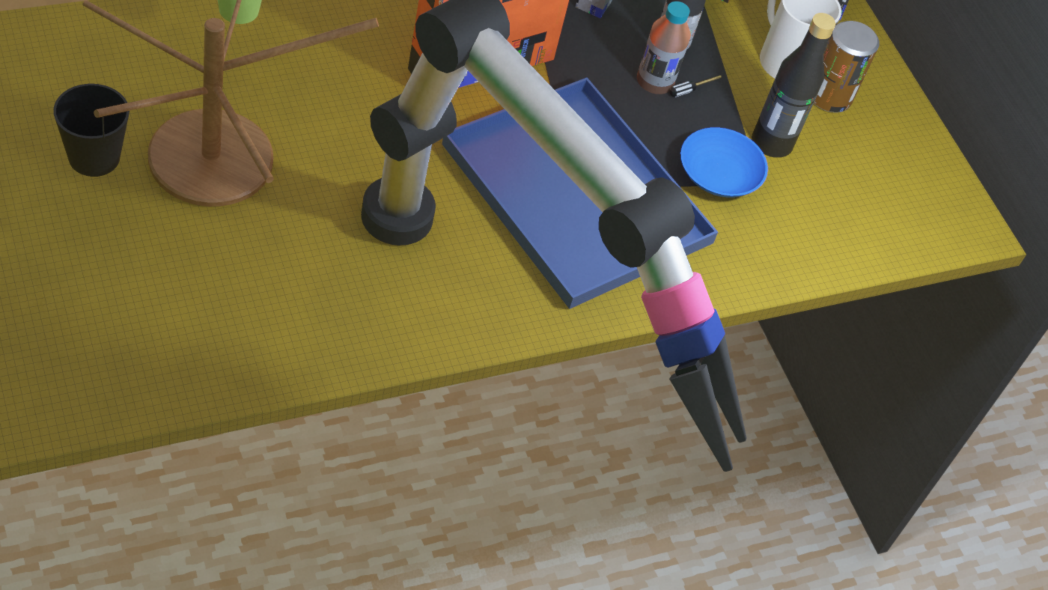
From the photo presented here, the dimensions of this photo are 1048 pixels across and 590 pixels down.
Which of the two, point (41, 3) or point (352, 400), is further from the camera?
point (41, 3)

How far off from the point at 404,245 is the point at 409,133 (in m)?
0.20

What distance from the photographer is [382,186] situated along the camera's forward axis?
81.02 inches

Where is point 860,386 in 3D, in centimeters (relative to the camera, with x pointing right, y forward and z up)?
(59.6, 297.1, -16.2)

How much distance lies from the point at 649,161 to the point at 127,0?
73.7 centimetres

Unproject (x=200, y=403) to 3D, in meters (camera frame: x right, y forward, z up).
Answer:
(-0.369, 1.917, -0.124)

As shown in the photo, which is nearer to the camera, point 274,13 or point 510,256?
point 510,256

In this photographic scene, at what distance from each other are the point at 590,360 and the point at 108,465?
0.91m

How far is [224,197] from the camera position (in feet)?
6.83

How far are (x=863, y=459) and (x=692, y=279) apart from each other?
135.2cm

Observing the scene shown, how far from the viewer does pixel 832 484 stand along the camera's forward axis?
3.10m

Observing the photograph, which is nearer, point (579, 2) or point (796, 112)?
point (796, 112)

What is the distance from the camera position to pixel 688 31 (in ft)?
7.42

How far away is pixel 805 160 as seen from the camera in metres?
2.30

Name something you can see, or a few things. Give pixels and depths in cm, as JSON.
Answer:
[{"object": "bowl", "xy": [724, 162], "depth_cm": 226.9}, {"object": "can", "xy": [846, 64], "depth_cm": 228.9}]

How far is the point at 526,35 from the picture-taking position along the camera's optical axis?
2.26m

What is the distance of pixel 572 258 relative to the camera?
2.13m

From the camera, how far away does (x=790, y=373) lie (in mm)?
3209
